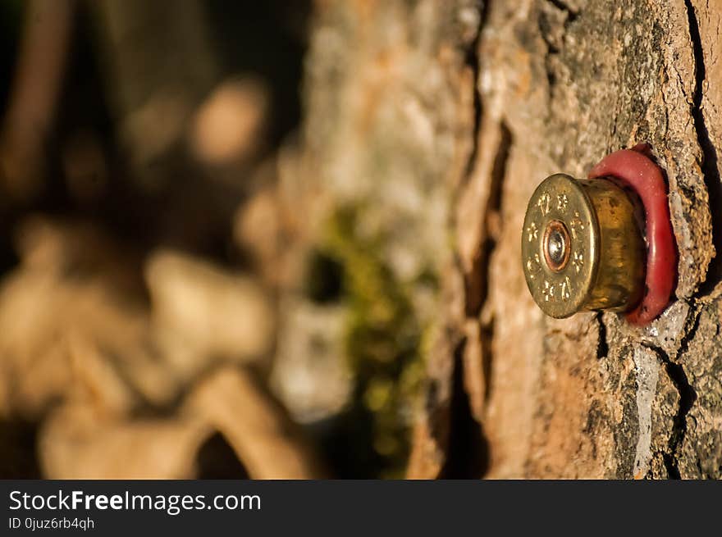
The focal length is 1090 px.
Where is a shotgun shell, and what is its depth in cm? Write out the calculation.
Pixel: (582, 246)
Edge pixels: (574, 179), (591, 310)
Size in the image = √((591 - 574)² + (310 - 179)²) = 132 px
True size ≈ 2.0 cm
Distance from the camera = focal length × true size / size in the image = 1090 × 2.0 / 132 = 16.5 cm
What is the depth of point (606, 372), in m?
0.19
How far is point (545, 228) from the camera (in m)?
0.17
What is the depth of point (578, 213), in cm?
16.7
